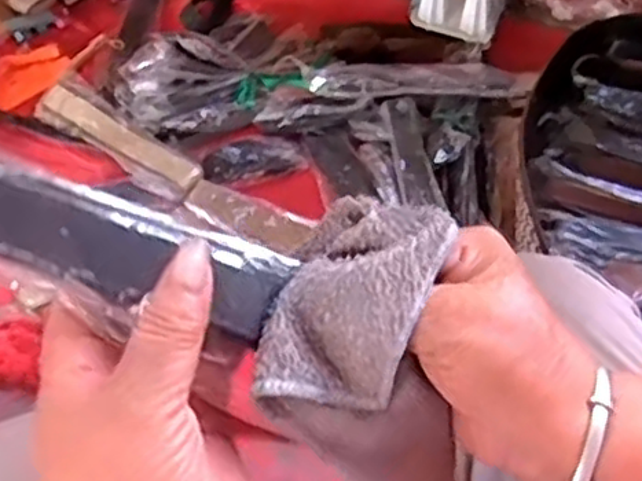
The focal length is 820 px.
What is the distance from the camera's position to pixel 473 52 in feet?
3.692

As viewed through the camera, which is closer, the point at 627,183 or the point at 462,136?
the point at 627,183

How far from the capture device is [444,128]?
106.0 cm

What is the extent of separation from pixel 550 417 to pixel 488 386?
2.4cm

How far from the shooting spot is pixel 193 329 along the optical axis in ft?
0.935

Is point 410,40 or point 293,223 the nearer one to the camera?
point 293,223

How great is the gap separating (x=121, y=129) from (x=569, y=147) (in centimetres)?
56.8

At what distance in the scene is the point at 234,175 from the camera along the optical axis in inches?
41.42

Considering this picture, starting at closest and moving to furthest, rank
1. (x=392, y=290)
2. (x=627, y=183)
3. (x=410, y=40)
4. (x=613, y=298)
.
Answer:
(x=392, y=290), (x=613, y=298), (x=627, y=183), (x=410, y=40)

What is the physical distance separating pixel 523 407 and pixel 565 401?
0.64 inches

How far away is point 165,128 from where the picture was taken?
108.9 cm

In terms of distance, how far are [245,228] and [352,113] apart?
21.3 centimetres

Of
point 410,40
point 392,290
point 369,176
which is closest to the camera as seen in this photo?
point 392,290

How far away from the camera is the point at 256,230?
1.010 metres

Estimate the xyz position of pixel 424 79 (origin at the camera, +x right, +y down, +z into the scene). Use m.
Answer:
(0.137, -0.215, 1.076)

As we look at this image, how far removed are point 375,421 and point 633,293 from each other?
1.862 ft

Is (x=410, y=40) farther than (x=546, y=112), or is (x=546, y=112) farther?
(x=410, y=40)

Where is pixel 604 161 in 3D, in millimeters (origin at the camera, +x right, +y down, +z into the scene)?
(331, -91, 932)

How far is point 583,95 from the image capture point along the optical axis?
0.943m

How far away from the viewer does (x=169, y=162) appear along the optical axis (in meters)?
1.048

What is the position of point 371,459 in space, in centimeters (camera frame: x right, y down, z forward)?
(2.0, 8.4, 32.9)

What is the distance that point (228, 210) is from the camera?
3.289ft
